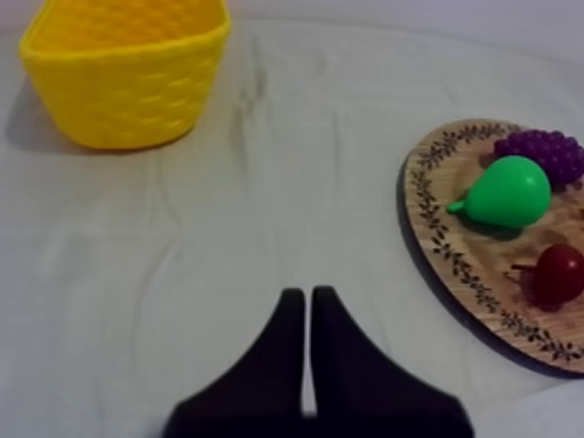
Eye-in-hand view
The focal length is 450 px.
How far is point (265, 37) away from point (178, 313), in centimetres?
45.7 cm

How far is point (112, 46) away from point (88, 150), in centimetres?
18.1 cm

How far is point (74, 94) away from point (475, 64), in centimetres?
58.7 cm

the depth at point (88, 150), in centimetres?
40.9 cm

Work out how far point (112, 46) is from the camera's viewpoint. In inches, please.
19.9 in

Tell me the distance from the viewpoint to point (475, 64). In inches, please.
25.6 in

